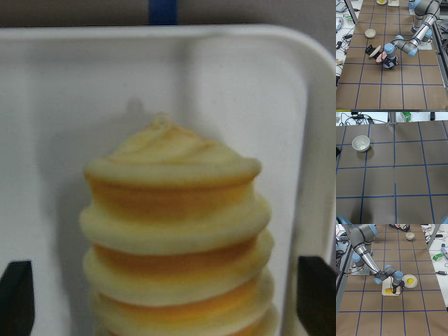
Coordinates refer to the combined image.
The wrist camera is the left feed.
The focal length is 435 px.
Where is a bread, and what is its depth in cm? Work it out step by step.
Location: (171, 242)
Edges: (84, 234), (268, 222)
Size in pixels = √((268 − 84)² + (234 − 222)²) = 184 px
Physical size ≈ 5.9 cm
Depth = focal length × physical size ÷ size in pixels = 435 × 5.9 ÷ 184 = 13.9 cm
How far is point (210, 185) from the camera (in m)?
0.128
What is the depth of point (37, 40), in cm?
14.6
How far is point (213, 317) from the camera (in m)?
0.136
